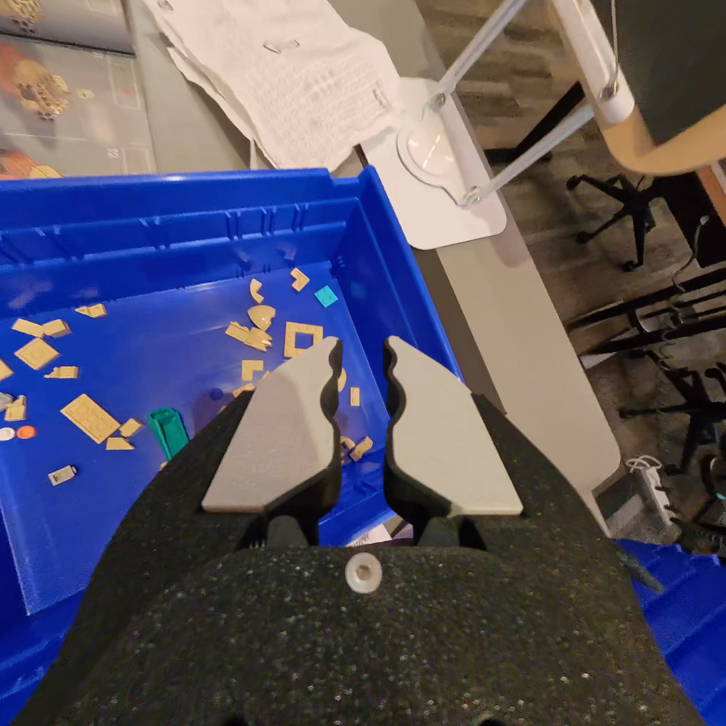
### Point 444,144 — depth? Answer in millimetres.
371 mm or so.

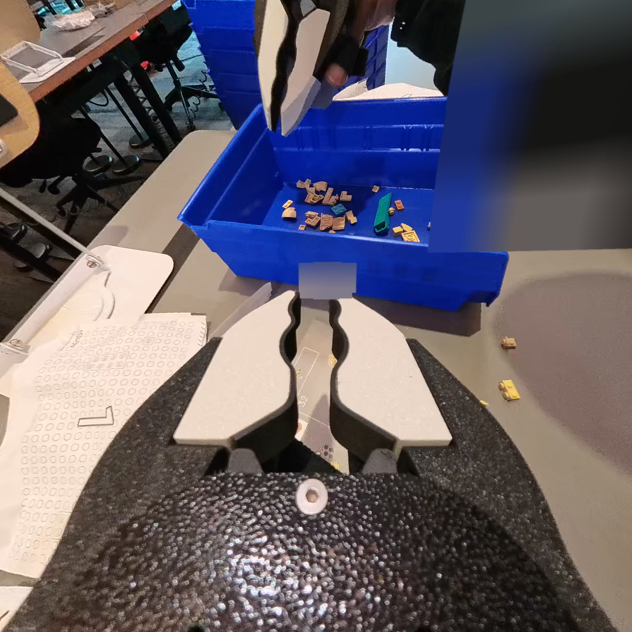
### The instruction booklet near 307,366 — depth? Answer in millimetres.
269 mm or so.

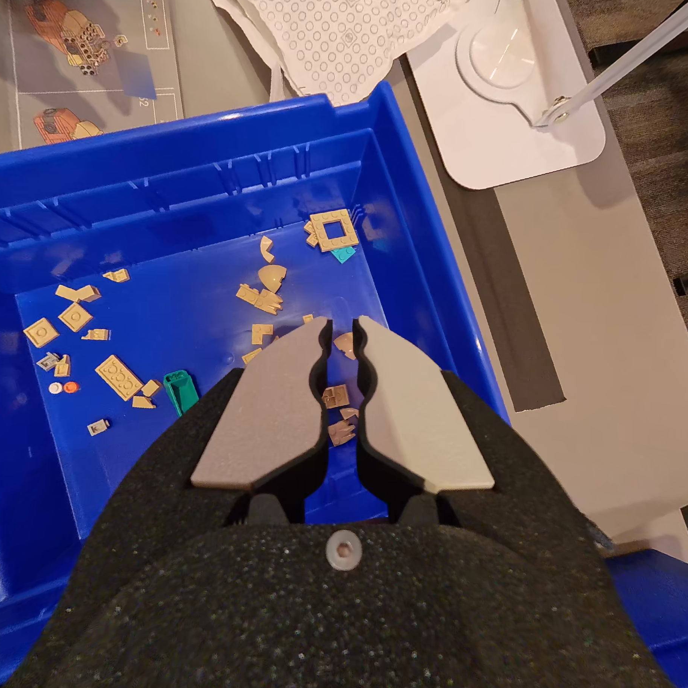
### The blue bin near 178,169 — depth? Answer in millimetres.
165 mm or so.

